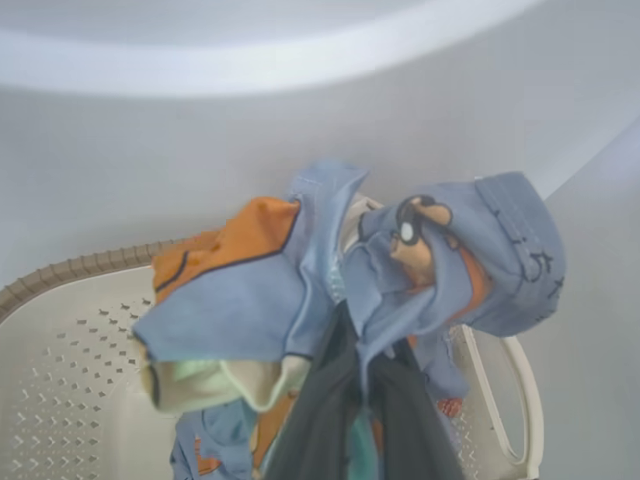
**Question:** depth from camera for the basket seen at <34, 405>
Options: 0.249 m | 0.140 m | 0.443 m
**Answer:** 0.249 m

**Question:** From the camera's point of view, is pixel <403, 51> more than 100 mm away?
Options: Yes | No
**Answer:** Yes

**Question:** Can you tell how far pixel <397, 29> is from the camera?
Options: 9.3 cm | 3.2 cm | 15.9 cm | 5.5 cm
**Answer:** 15.9 cm

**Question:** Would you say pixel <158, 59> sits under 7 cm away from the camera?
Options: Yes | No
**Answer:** No

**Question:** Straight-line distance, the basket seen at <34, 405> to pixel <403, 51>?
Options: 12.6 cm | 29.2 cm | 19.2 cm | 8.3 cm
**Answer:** 29.2 cm

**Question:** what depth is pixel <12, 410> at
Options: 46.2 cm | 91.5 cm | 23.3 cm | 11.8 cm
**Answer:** 23.3 cm

